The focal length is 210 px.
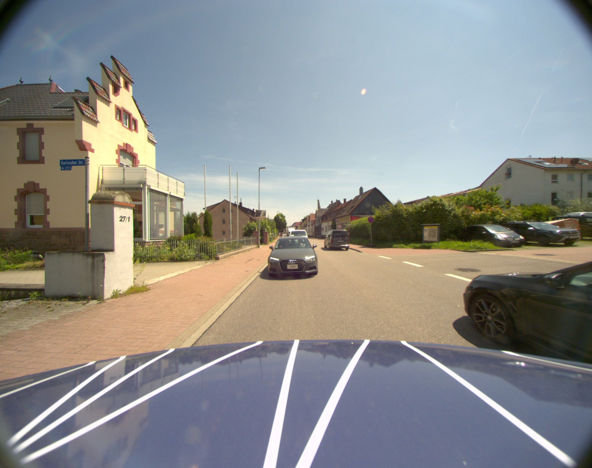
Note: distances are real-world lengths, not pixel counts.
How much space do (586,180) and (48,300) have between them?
57.3 meters

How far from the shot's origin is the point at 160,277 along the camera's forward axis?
762cm

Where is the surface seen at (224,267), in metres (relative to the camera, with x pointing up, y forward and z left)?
(-1.48, 9.89, 3.46)

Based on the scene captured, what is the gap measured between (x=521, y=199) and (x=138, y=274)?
51.5 metres

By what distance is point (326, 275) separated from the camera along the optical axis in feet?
26.1

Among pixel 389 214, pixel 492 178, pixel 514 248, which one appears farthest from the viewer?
pixel 492 178

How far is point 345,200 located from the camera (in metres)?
53.5

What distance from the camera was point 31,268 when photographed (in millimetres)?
10178

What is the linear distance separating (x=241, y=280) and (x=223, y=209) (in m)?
49.6

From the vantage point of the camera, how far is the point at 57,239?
11.7m

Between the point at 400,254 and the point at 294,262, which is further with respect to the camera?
the point at 400,254

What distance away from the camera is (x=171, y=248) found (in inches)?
517

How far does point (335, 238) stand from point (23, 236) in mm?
19337

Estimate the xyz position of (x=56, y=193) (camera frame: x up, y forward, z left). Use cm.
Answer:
(239, 1172, 1359)

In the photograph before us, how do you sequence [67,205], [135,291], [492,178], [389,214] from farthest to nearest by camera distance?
[492,178]
[389,214]
[67,205]
[135,291]

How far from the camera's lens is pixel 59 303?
14.6ft

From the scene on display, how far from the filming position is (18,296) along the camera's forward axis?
4.70 meters

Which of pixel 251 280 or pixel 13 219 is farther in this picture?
pixel 13 219

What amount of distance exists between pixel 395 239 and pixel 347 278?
44.6ft

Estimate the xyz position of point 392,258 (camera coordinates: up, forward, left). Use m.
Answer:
(-1.35, 12.98, -5.93)

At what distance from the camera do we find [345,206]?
1955 inches

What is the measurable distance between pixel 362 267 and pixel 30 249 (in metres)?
18.1

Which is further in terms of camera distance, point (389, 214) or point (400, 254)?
point (389, 214)
